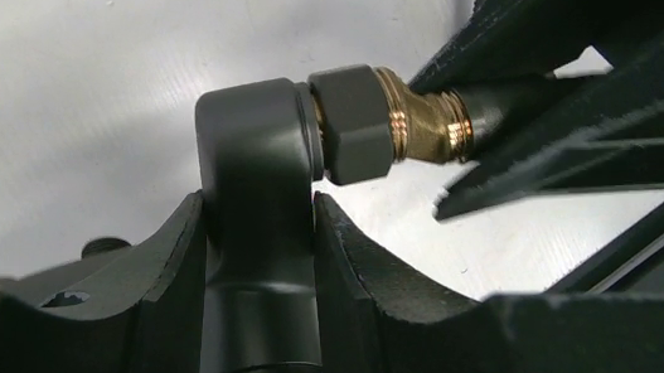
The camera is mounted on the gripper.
Query: gripper aperture needed for the dark nut?
Result: 0.6 inches
Query: Roughly how long would you say the dark nut is?
Result: 1.1 inches
